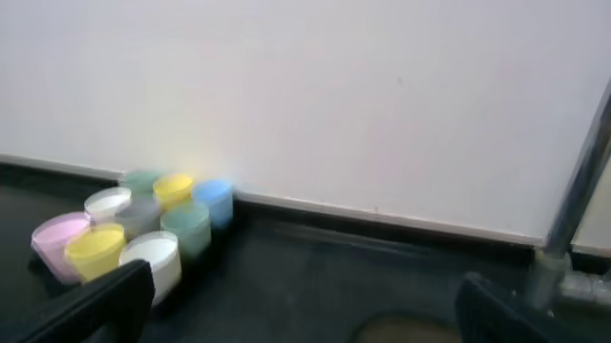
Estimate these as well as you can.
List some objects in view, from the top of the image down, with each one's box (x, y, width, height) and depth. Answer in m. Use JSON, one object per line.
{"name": "metal pole", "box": [525, 81, 86, 229], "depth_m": 0.380}
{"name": "green cup", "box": [118, 170, 46, 27], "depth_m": 0.657}
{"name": "yellow cup", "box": [154, 173, 41, 38], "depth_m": 0.612}
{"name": "blue cup", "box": [192, 180, 41, 50], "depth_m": 0.600}
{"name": "white cup", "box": [84, 187, 47, 37], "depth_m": 0.584}
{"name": "gray cup", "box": [115, 197, 46, 43], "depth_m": 0.549}
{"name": "green cup", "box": [160, 201, 51, 63], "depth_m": 0.531}
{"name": "pink cup", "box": [32, 212, 58, 71], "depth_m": 0.499}
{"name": "yellow cup", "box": [65, 223, 61, 59], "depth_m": 0.484}
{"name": "white cup", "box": [119, 232, 62, 73], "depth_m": 0.457}

